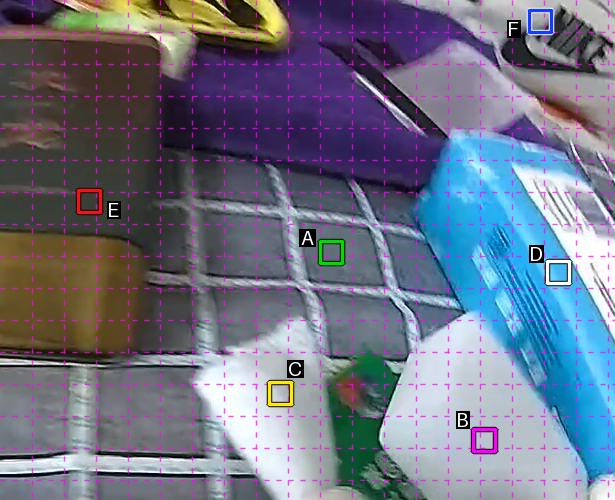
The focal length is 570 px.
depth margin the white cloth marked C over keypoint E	3.1cm
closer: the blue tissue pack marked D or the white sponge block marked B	the white sponge block
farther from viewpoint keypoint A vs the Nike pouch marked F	the Nike pouch marked F
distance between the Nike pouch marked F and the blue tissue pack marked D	33.4cm
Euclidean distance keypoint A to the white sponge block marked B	11.7cm
